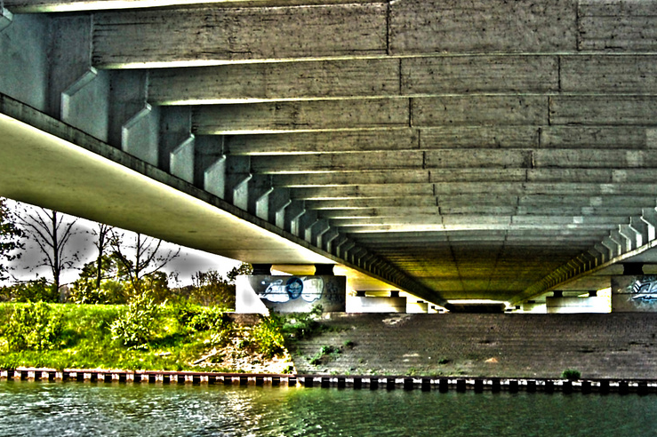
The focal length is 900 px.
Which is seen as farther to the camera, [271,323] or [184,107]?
[271,323]

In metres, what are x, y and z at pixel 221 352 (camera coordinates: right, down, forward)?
(-5.01, 6.44, 44.44)

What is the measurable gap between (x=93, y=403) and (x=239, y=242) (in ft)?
25.7

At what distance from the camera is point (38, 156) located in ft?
59.6

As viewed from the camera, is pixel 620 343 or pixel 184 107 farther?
pixel 620 343

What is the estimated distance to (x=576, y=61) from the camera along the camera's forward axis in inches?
640

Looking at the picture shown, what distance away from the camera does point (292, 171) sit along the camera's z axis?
82.4 ft

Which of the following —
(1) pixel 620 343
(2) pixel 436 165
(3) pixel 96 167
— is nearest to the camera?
(3) pixel 96 167

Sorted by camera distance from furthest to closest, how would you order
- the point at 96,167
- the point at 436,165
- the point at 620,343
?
1. the point at 620,343
2. the point at 436,165
3. the point at 96,167

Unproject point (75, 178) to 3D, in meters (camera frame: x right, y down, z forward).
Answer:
(-5.55, -0.89, 20.89)

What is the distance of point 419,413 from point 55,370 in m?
21.1

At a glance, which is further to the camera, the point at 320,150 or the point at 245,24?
the point at 320,150

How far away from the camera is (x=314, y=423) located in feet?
86.3

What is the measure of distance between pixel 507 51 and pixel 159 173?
9291 mm

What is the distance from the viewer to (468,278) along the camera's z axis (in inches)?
2666

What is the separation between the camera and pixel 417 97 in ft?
57.7

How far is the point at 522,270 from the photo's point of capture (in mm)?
60456

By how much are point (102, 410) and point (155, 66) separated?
17703mm

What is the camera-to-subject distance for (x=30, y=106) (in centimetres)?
1495

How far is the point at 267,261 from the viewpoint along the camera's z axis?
46179 mm

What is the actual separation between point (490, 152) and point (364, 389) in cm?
1619

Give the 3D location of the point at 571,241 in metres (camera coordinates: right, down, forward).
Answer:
(11.66, 1.09, 42.08)

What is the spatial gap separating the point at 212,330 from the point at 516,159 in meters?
26.3
